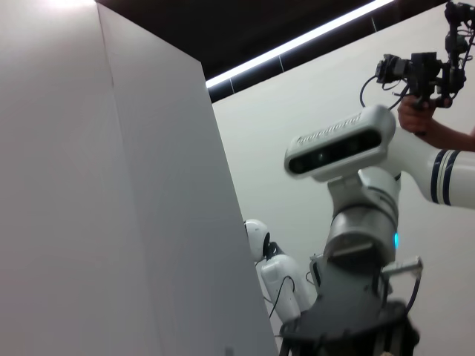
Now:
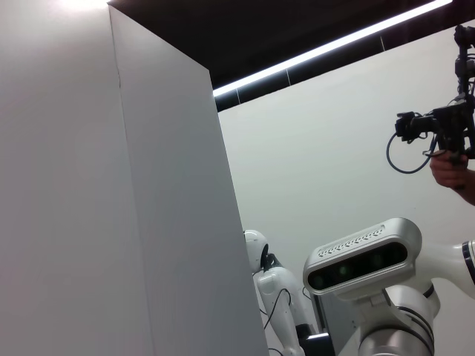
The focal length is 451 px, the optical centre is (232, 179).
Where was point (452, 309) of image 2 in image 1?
[455, 287]
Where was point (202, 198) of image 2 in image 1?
[201, 191]
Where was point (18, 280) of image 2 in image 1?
[23, 285]
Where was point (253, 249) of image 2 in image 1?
[254, 238]
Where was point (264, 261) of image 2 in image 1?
[266, 250]
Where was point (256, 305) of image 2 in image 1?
[260, 294]
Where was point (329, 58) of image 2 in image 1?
[321, 42]
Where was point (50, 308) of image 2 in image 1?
[56, 310]
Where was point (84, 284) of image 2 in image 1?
[89, 284]
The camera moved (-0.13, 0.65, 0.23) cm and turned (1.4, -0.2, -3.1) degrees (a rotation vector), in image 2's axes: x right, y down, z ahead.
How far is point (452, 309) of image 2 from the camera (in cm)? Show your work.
Same point in image 1: (455, 287)
Lens distortion: small
Without the rotation = (455, 287) rotated by (-1.4, 0.2, 3.1) degrees = (452, 311)
Parallax in y = 311 - 309 = 2 px, too small to triangulate
Depth by eye ≈ 231.5 cm
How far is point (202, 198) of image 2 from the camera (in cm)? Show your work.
Same point in image 1: (201, 191)
Lens distortion: small
Without the rotation = (201, 191) rotated by (-1.4, 0.2, 3.1) degrees = (202, 200)
Parallax in y = 200 - 198 = 2 px, too small to triangulate
Depth by eye ≈ 113.5 cm
